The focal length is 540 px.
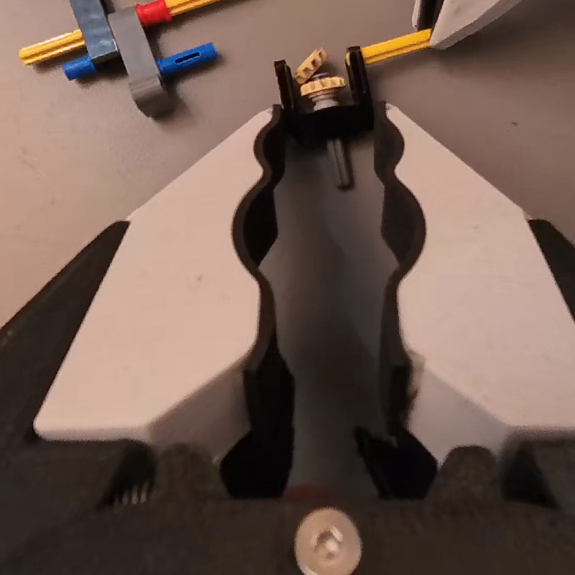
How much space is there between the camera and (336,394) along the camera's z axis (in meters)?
0.154

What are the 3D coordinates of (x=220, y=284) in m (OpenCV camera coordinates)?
(-0.010, -0.001, 0.084)

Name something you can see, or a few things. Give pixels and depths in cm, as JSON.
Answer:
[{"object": "yellow axle", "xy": [396, 45], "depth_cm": 13.9}, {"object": "small black bracket", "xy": [343, 118], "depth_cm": 14.0}]

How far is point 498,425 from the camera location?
0.066 meters

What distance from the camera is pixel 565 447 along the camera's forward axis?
64mm

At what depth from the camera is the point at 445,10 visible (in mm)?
127

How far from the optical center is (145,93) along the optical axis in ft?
0.443

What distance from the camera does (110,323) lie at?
0.264ft

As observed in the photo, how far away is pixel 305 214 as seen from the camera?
15.1 cm

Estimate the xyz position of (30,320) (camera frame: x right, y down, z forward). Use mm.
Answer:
(-35, 3, 82)

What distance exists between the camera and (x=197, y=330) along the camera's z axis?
78 mm
